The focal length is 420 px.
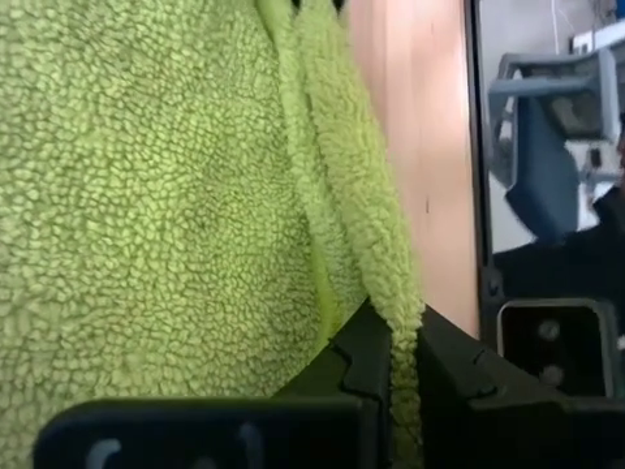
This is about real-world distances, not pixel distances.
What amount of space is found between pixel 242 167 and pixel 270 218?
0.015 m

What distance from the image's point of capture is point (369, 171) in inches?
4.11

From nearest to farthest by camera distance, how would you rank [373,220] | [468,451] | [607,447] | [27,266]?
[607,447] → [468,451] → [27,266] → [373,220]

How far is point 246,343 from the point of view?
0.103 meters

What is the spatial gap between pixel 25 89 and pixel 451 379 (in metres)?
0.090

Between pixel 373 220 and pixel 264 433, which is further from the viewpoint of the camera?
pixel 373 220

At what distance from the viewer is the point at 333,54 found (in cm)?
11.5

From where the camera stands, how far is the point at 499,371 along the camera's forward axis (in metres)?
0.063

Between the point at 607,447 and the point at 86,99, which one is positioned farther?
the point at 86,99

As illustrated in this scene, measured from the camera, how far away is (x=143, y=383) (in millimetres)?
86

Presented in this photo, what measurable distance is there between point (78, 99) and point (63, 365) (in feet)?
0.167

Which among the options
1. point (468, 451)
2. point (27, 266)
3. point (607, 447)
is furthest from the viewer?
point (27, 266)

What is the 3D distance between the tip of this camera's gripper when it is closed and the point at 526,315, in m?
0.117

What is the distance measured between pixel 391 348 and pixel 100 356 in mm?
54

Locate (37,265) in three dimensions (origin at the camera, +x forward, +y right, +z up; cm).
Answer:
(7.8, -4.8, -0.5)

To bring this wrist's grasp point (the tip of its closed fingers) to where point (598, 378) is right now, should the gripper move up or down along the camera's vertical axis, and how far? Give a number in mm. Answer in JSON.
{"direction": "down", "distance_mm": 42}

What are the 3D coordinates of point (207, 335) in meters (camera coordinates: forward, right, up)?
(0.096, -0.023, -0.022)

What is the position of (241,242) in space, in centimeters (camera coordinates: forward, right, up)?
(11.0, -1.8, -0.2)

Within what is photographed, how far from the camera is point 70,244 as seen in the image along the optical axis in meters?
0.082

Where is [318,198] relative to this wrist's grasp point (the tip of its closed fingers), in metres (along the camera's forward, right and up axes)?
(0.006, -0.019, 0.030)

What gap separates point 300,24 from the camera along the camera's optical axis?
121mm

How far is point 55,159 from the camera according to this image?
0.083 metres

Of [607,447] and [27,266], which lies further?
[27,266]

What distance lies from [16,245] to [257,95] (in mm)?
69

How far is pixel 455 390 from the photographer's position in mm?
59

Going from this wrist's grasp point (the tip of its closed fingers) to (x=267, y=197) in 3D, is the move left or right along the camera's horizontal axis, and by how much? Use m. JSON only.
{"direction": "left", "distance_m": 0.033}

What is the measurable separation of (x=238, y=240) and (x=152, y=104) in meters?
0.037
